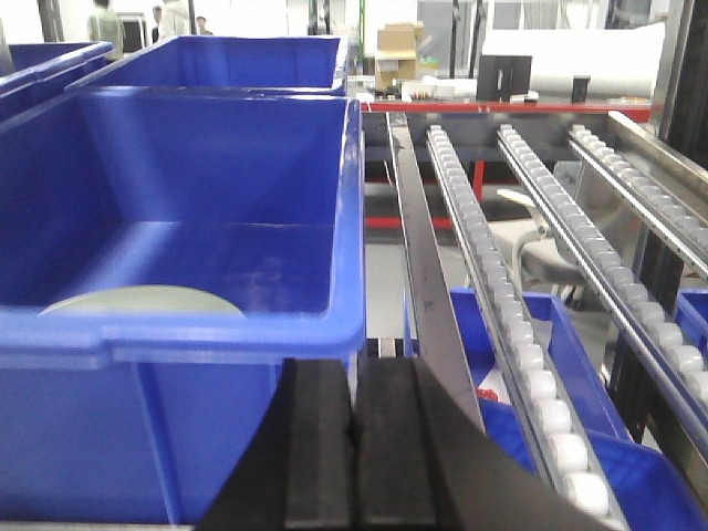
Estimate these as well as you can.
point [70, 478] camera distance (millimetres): 317
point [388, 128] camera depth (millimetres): 1107
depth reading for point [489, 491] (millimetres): 74
